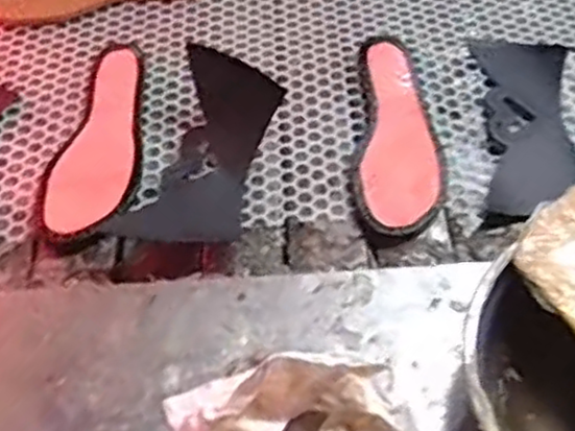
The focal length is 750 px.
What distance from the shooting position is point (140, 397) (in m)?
0.50

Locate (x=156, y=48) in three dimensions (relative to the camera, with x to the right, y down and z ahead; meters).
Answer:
(-0.130, -0.165, 0.740)

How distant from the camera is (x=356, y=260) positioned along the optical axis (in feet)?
1.94

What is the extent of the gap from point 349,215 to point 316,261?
0.162 ft

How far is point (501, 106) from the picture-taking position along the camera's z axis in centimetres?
66.8

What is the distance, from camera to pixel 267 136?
0.67 metres

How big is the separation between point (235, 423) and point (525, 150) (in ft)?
1.14

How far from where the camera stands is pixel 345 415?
18.44 inches

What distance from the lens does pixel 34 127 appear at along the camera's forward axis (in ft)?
2.23

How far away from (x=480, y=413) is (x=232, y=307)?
0.19 m

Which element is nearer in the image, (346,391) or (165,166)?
(346,391)

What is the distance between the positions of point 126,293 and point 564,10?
0.52 meters

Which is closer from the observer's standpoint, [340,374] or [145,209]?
[340,374]

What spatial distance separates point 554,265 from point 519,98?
246 millimetres

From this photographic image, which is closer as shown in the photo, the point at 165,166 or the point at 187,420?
the point at 187,420

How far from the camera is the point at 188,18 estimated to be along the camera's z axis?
769 mm

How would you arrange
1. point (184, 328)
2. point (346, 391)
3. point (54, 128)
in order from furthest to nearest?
1. point (54, 128)
2. point (184, 328)
3. point (346, 391)

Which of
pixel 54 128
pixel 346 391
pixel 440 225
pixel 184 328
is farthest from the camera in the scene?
pixel 54 128

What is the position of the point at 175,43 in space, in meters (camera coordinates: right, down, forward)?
(-0.111, -0.171, 0.740)

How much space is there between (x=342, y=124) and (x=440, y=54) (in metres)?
0.13

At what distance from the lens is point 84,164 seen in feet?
2.08

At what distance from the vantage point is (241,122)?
65.1 centimetres

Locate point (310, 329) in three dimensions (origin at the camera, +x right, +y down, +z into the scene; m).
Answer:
(0.016, 0.078, 0.530)
